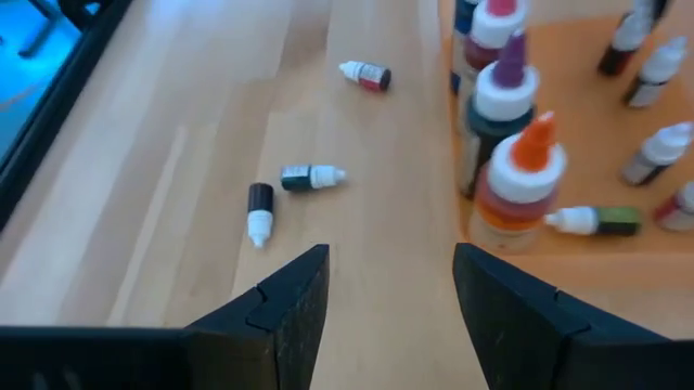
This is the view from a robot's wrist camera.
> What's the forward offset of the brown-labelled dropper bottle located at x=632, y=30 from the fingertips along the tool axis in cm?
17.3 centimetres.
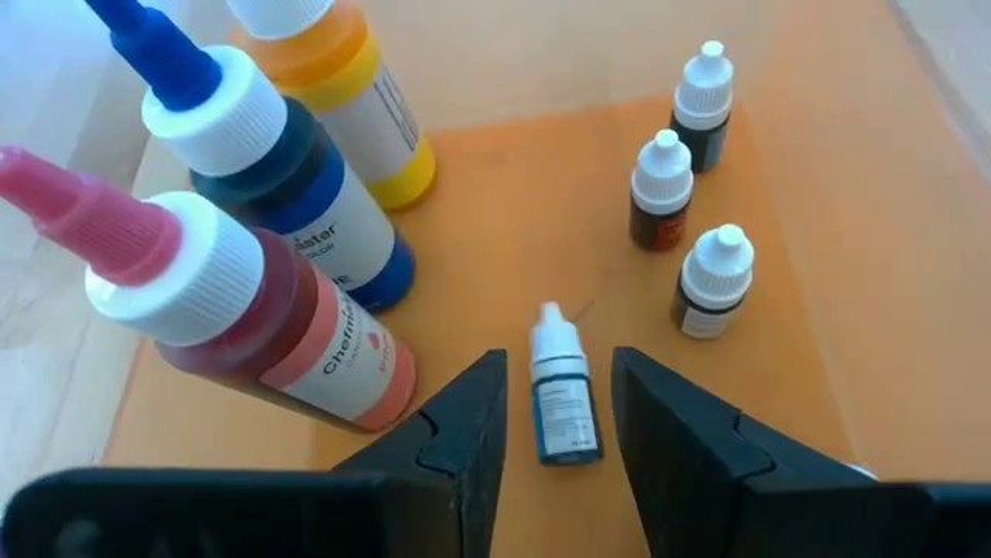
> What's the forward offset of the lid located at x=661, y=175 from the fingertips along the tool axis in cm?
5.1 centimetres.
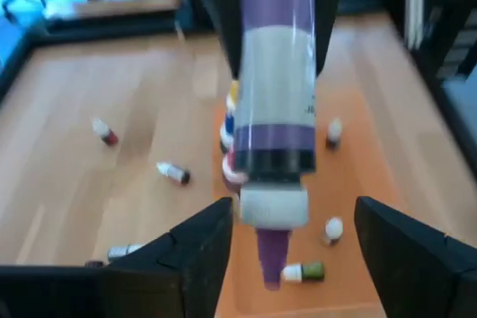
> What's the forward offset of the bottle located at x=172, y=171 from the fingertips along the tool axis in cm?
25.6 centimetres.
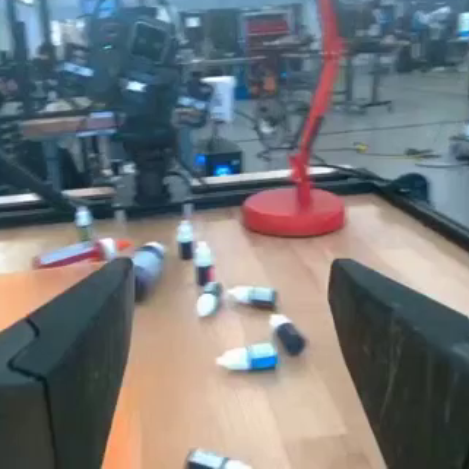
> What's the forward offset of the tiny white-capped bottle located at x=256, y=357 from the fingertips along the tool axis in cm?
21.4 centimetres.
